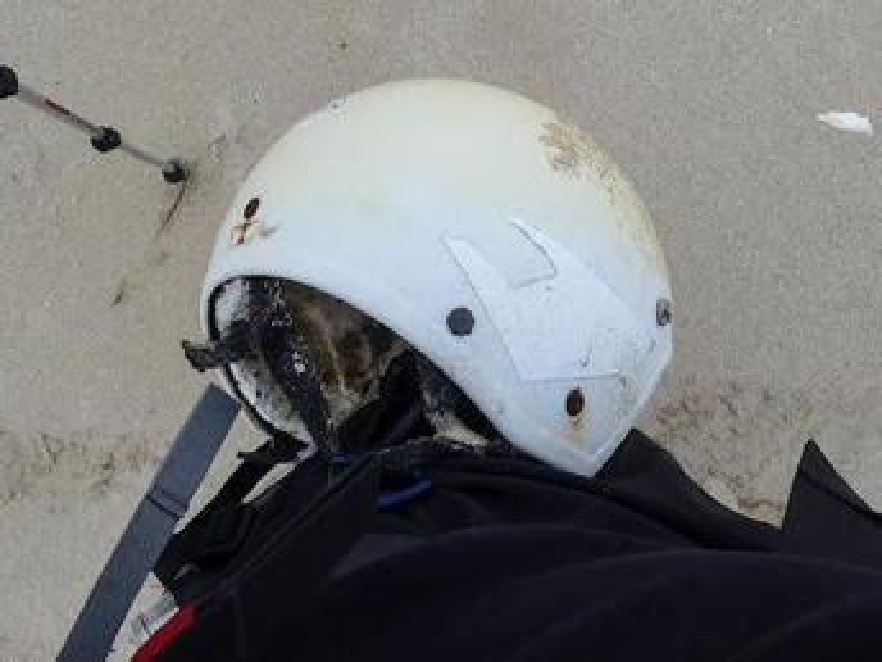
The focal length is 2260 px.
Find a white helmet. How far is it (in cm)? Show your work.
Location: (462, 260)
Edges: (252, 173), (667, 347)
Size in pixels = sqrt((667 - 252)**2 + (347 - 173)**2) = 450 px
Actual size ~ 26.4 cm
Distance from the camera = focal length * actual size / size in pixels = 2260 * 26.4 / 450 = 132.6 cm
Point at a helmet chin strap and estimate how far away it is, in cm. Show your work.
Location: (278, 357)
Edges: (242, 319), (339, 450)
Size in pixels = sqrt((339 - 242)**2 + (450 - 319)**2) = 163 px
Actual size ~ 9.7 cm
Distance from the camera = focal length * actual size / size in pixels = 2260 * 9.7 / 163 = 134.5 cm
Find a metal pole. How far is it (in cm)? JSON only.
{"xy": [55, 109], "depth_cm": 151.2}
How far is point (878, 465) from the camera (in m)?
1.605
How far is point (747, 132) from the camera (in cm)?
163.0
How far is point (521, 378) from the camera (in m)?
1.315
